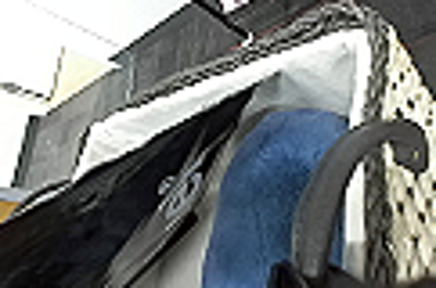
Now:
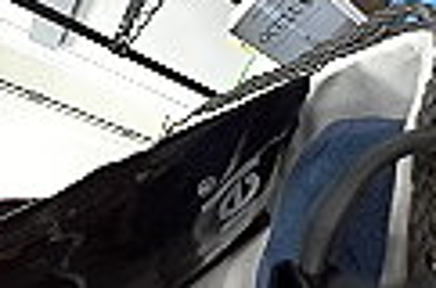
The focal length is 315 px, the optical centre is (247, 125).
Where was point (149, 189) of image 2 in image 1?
moved
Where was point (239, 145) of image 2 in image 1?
moved
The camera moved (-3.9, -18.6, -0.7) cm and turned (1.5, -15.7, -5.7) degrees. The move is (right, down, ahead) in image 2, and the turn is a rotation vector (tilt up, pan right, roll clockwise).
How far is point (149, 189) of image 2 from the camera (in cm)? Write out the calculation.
Same point in image 1: it moved, so can't triangulate
Depth by eye ≈ 21.7 cm
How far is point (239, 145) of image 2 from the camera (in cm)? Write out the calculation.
Same point in image 1: it moved, so can't triangulate
Depth by eye ≈ 25.7 cm
